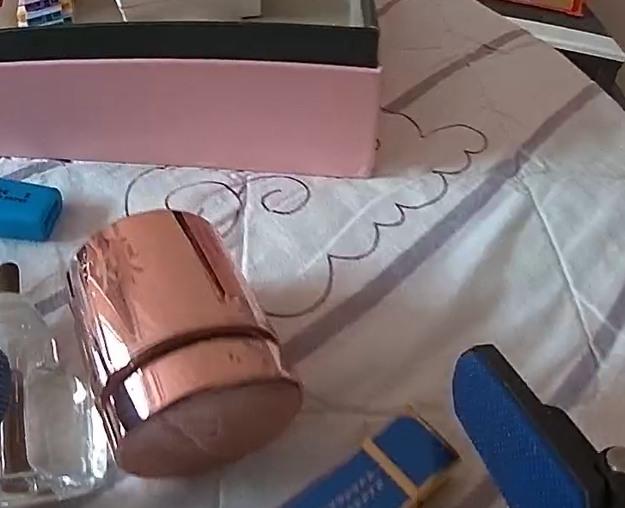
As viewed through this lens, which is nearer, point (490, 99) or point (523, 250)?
point (523, 250)

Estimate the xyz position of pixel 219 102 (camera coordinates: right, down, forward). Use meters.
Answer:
(-0.031, -0.051, 0.172)

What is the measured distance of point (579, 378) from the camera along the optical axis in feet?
0.465

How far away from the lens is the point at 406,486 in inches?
4.32

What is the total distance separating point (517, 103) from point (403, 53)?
0.212ft

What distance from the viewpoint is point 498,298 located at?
6.28 inches

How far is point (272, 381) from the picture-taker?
0.105m

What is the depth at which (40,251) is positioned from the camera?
16.3 cm

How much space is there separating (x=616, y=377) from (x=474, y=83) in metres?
0.154

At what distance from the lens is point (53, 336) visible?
5.59 inches

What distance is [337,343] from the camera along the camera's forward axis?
14.8 centimetres

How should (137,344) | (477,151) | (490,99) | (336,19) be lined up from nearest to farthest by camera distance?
1. (137,344)
2. (477,151)
3. (490,99)
4. (336,19)

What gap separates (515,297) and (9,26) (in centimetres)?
24.4

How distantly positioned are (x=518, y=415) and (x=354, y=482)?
4.1 centimetres

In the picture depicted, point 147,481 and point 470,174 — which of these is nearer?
point 147,481

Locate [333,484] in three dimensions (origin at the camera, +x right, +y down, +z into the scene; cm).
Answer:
(0.6, 5.1, 11.0)

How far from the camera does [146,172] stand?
0.191m
